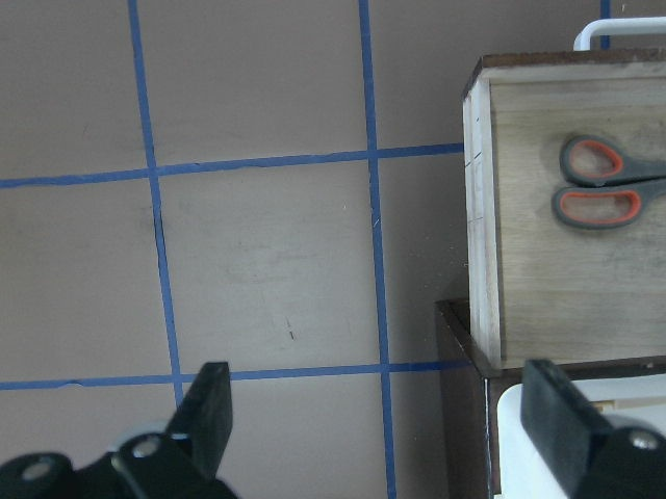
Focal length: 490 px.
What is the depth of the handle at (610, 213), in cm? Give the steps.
Actual span ≈ 3.3 cm
Edges: (608, 187), (612, 228)
Span in pixels = √((612 − 608)² + (228 − 187)²) = 41 px
Depth = focal length × actual span ÷ span in pixels = 490 × 3.3 ÷ 41 = 39.4 cm
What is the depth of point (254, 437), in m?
0.56
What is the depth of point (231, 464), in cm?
56.3
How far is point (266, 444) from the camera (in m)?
0.56
